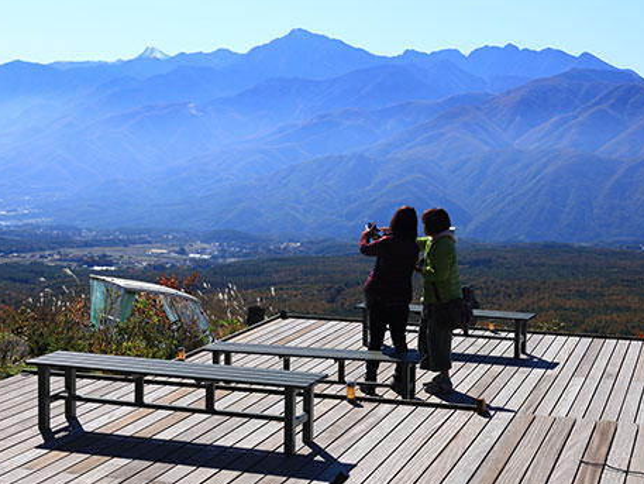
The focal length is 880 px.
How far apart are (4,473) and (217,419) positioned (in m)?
1.59

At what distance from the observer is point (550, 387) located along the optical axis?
799 cm

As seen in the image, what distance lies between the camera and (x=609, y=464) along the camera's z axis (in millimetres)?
5259

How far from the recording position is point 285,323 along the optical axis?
11.3 m

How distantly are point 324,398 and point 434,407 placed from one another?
2.94ft

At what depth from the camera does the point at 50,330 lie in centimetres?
1024

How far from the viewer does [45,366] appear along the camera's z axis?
6.03 meters

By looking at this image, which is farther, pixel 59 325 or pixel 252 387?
pixel 59 325

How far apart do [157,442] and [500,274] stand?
5887 cm

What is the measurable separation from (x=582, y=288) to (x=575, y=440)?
130ft

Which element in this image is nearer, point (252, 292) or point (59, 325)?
point (59, 325)

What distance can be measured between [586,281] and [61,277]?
38.0m

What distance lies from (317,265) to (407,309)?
67.4 meters

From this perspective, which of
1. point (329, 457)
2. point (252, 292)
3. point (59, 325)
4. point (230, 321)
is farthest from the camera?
point (252, 292)

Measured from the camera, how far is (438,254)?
7.34 m

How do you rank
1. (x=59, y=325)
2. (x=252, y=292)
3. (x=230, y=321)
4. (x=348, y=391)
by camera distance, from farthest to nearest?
(x=252, y=292) → (x=230, y=321) → (x=59, y=325) → (x=348, y=391)

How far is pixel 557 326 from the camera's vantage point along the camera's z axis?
49.8 feet

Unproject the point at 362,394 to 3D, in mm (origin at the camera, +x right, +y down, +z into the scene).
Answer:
(353, 1314, 7618)

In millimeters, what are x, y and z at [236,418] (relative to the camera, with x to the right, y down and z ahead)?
(-629, 1290, 6475)

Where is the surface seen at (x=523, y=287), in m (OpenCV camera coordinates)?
(10.11, 2.26, 44.17)

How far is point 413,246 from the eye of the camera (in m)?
7.40

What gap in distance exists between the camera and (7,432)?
20.2 ft

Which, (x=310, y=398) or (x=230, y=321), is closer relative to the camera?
(x=310, y=398)
